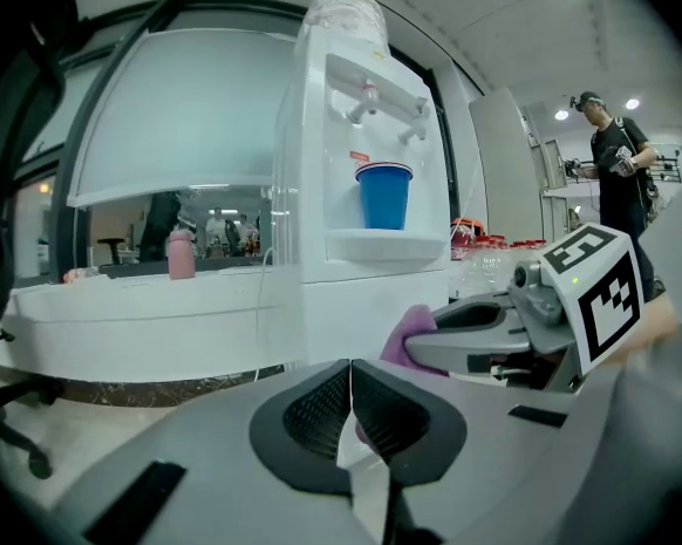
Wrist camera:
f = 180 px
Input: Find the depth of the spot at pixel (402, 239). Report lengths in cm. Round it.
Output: 20cm.
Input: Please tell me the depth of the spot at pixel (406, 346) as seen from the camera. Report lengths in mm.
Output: 149mm.
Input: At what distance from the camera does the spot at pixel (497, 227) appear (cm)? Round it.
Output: 108cm.
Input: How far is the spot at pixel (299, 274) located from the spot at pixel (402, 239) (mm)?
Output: 126mm.
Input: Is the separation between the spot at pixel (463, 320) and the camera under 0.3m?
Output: Yes.
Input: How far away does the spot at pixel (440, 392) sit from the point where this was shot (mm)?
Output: 61mm.
